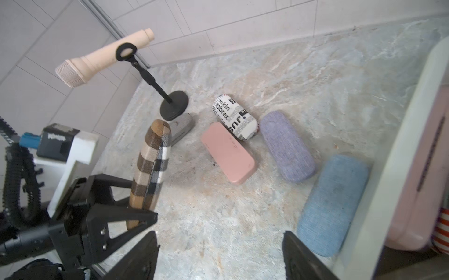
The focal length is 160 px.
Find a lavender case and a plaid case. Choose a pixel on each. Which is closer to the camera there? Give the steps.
Lavender case: at (286, 145), depth ≈ 31.9 cm
Plaid case: at (153, 164), depth ≈ 21.3 cm
Comparison: 21.3 < 31.9
Answer: plaid case
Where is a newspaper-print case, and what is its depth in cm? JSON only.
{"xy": [234, 120], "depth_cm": 39.5}
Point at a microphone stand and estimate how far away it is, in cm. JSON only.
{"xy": [173, 108], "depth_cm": 55.2}
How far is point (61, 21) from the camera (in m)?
0.56
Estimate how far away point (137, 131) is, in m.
0.61
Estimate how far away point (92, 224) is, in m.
0.19
